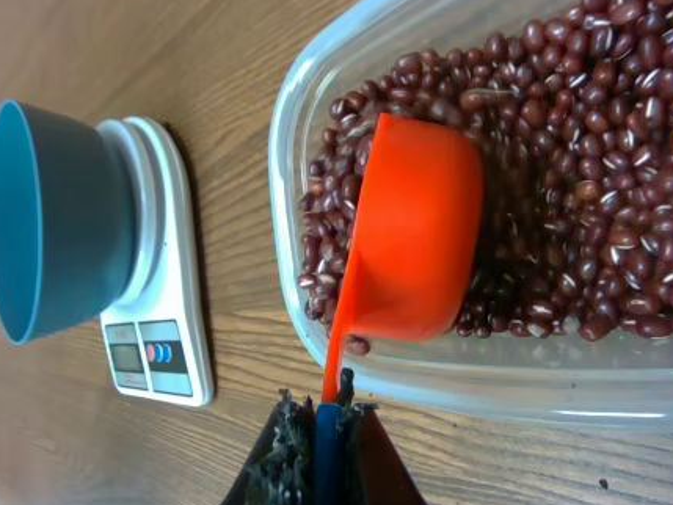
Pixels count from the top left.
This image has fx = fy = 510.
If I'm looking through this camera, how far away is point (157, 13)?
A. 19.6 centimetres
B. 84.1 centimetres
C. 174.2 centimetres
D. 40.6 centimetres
D. 40.6 centimetres
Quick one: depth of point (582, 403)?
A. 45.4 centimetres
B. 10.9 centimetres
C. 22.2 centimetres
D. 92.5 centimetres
B. 10.9 centimetres
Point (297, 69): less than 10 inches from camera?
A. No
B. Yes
B. Yes
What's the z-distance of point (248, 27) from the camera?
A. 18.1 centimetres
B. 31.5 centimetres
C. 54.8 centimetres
B. 31.5 centimetres
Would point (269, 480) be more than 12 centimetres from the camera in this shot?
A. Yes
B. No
B. No
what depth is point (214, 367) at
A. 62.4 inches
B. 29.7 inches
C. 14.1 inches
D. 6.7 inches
C. 14.1 inches
